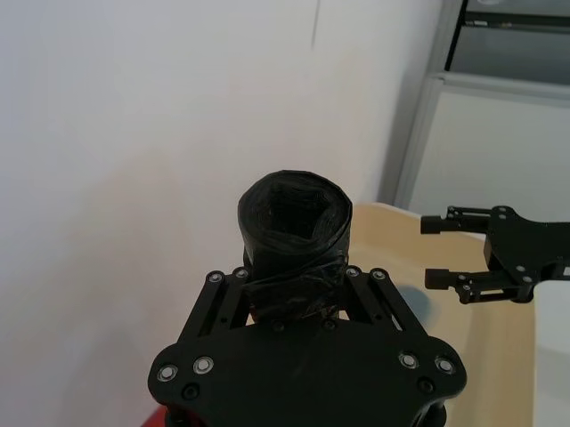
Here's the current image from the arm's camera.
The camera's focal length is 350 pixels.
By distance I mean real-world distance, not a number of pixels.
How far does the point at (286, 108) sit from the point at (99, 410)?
Approx. 26.3 cm.
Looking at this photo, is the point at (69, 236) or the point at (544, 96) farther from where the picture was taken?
The point at (544, 96).
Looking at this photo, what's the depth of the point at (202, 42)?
Approx. 19.9 cm.
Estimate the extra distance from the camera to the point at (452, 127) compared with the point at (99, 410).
Approx. 64.5 cm.
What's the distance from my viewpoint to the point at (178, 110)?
Approx. 20.0 cm.
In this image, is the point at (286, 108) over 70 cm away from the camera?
No.
